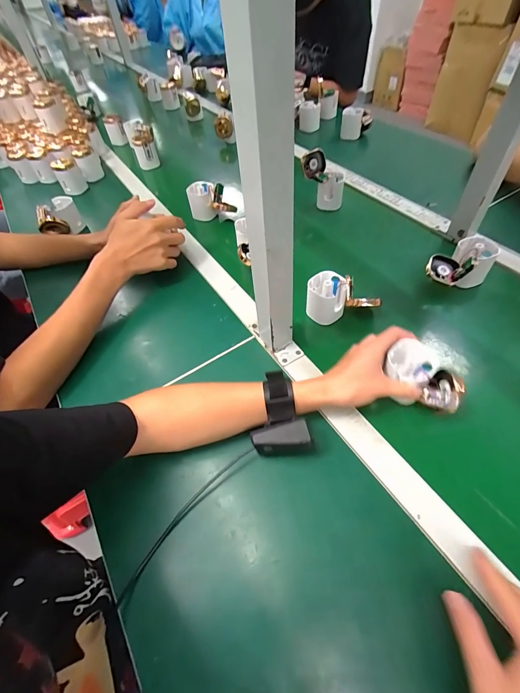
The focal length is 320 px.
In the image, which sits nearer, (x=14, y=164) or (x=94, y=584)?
(x=94, y=584)

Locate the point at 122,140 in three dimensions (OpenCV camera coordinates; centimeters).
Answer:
(-47.8, -71.5, 112.1)

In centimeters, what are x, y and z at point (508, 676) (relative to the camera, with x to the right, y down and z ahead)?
(17.3, 22.9, 22.4)

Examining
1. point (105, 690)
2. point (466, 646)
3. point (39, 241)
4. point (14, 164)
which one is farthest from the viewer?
point (14, 164)

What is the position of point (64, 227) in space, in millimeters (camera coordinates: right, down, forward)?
(-438, -268, 724)

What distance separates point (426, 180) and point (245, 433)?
3.370ft

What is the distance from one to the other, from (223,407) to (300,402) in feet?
0.30

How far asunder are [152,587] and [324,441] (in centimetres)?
24.6

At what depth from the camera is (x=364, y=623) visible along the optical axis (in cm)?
30.6

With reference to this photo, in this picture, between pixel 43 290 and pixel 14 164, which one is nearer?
pixel 43 290

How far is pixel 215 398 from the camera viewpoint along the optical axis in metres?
0.39

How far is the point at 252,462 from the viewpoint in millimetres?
399

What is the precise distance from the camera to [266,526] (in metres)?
0.37

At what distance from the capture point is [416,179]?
103.0cm

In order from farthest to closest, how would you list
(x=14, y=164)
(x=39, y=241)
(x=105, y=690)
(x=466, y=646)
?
(x=14, y=164) → (x=39, y=241) → (x=105, y=690) → (x=466, y=646)

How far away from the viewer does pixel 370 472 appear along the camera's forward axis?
376 millimetres

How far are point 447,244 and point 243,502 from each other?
634 mm

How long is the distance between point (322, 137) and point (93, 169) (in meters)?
0.74

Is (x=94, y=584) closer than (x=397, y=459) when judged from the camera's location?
Yes

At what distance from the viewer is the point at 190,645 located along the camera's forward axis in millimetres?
318

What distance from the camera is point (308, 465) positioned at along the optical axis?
1.286 feet

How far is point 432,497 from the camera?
354 millimetres

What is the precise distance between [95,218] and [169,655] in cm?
106.5
